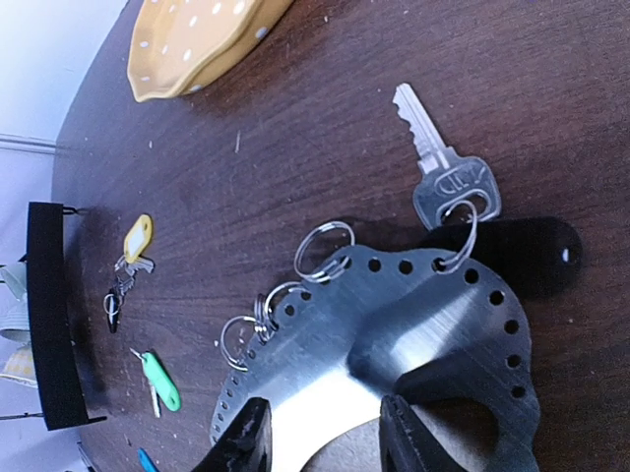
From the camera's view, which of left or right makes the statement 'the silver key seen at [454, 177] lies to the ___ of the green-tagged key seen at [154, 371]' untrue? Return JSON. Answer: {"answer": "left"}
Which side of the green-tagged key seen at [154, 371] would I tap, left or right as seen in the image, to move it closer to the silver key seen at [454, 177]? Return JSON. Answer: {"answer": "left"}
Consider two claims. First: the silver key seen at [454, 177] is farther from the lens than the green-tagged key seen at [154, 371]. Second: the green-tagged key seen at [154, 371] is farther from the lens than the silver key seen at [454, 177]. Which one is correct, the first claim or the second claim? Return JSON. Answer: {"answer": "the second claim"}
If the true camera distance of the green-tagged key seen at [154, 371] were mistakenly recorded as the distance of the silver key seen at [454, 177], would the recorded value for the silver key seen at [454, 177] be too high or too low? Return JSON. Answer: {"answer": "too high"}
